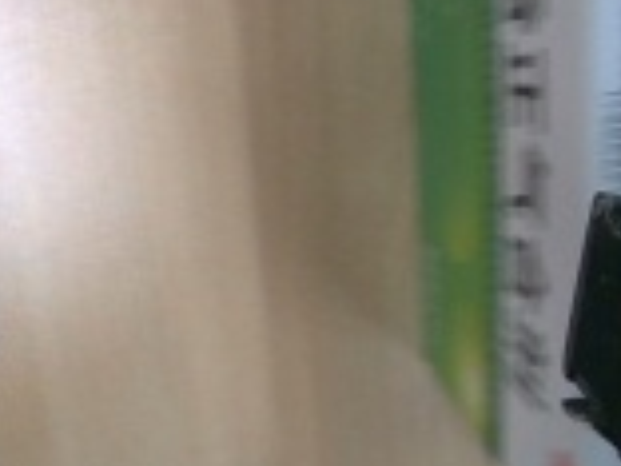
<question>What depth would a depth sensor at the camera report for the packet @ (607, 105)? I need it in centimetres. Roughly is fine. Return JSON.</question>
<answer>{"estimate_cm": 13}</answer>
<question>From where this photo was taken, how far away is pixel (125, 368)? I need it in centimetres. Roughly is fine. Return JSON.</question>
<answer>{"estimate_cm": 23}</answer>
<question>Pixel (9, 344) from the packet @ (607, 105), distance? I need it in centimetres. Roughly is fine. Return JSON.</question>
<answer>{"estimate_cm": 16}</answer>
